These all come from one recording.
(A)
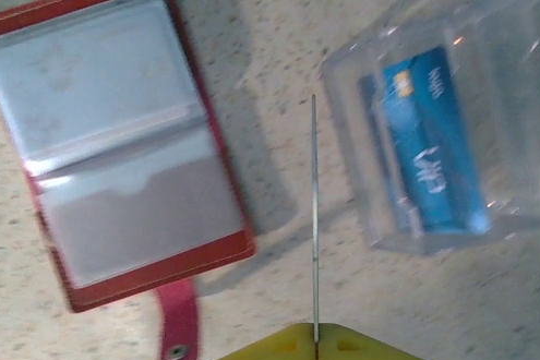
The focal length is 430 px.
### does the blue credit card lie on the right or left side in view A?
right

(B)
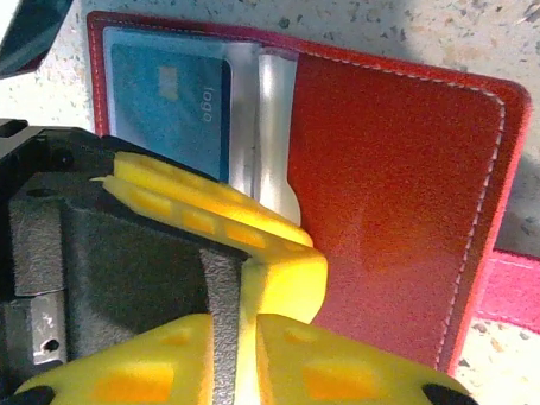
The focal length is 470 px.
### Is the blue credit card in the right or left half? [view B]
left

